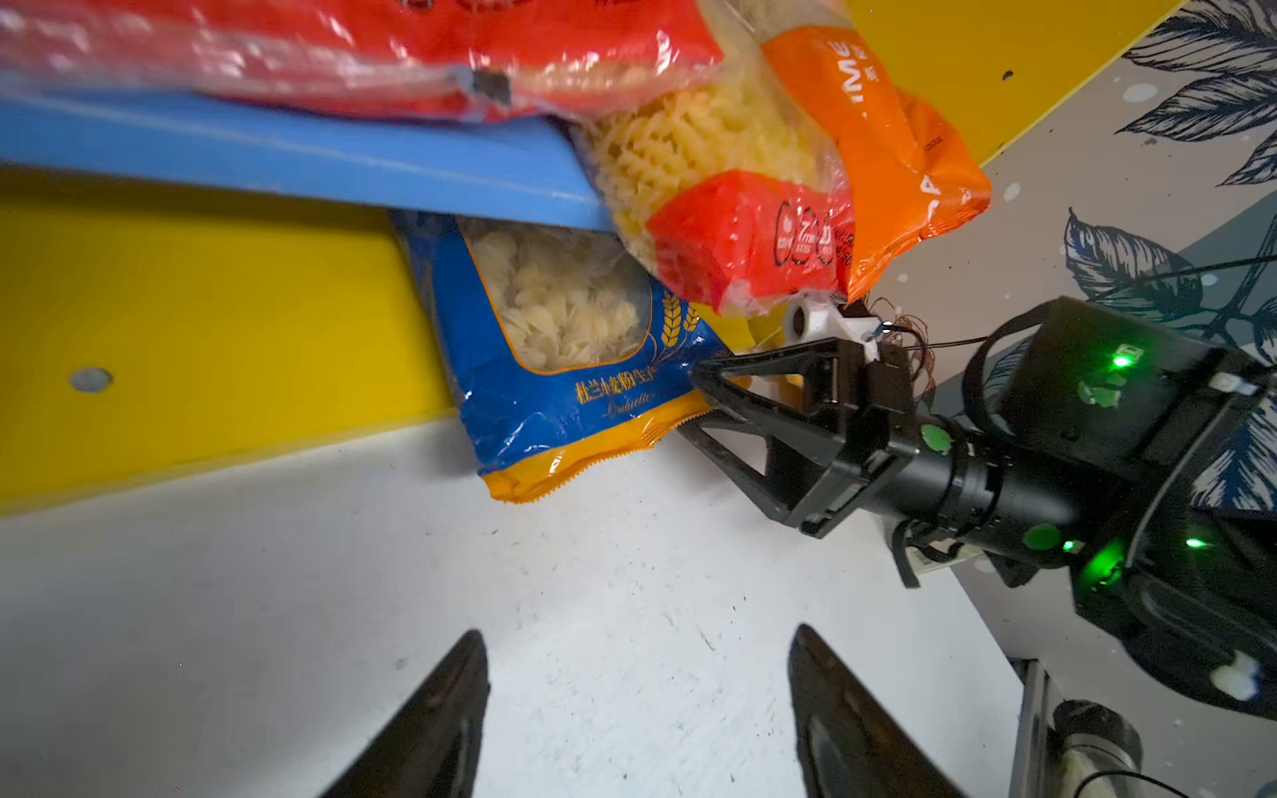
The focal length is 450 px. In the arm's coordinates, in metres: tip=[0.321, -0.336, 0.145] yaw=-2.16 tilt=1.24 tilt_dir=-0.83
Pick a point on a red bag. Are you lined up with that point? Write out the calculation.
Red bag: pixel (747, 241)
Going straight down, the gripper lands at: (439, 720)
Offset right in the picture ~ 0.016 m
Offset up in the picture ~ 0.101 m
Picture right, in the arm's axes = (cos(yaw), sin(yaw)) = (cos(-2.16), sin(-2.16)) = (-0.556, -0.831)
Picture up, in the arm's axes = (-sin(yaw), cos(yaw)) = (0.831, -0.556)
Move = offset right * picture right + offset up * picture up = 0.016 * (-0.556, -0.831) + 0.101 * (0.831, -0.556) = (0.075, -0.069) m
Goal = tip + move = (0.321, -0.336) + (0.075, -0.069) = (0.396, -0.405) m
Distance to move = sqrt(0.075**2 + (-0.069)**2) = 0.102 m
Lined up (within 0.02 m)? 0.102 >= 0.02, so no
